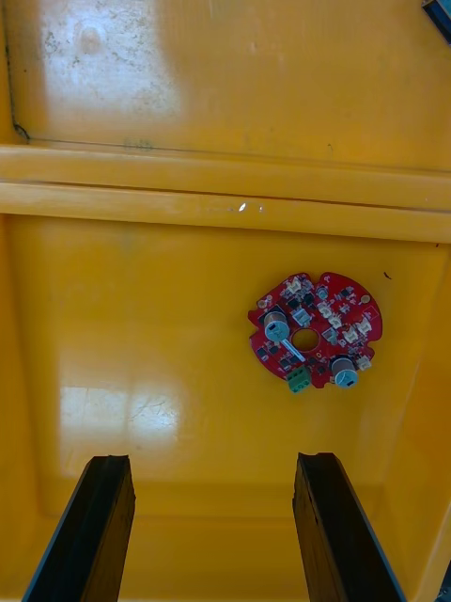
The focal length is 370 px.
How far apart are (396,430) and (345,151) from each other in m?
0.227

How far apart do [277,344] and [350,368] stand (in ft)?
0.175

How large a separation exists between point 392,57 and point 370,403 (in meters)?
0.244

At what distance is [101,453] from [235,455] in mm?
111

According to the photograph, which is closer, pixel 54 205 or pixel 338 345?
pixel 54 205

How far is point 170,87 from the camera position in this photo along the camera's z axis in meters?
0.218

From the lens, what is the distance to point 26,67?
0.212 m

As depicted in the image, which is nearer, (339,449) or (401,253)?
(401,253)

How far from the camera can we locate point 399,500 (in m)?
0.305

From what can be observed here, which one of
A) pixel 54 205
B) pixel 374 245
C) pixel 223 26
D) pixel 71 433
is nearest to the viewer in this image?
pixel 54 205

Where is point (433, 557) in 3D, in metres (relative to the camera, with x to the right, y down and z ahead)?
(0.158, 0.193, 0.266)

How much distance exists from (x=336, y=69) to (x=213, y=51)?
0.074 meters

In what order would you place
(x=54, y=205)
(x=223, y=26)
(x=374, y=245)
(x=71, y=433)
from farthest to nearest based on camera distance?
(x=71, y=433) → (x=374, y=245) → (x=223, y=26) → (x=54, y=205)

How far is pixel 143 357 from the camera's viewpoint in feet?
0.904

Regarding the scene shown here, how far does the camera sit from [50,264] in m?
0.249

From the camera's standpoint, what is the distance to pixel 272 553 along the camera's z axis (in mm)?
315

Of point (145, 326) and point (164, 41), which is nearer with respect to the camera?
point (164, 41)

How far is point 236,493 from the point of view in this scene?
324 millimetres

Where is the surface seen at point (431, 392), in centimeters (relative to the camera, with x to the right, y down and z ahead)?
(16.0, 7.5, 27.1)

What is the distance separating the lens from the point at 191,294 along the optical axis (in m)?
0.260

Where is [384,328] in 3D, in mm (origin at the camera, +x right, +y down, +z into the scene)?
(126, 27, 274)

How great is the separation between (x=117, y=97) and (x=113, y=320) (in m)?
0.145

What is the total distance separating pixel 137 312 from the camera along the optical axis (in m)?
0.263
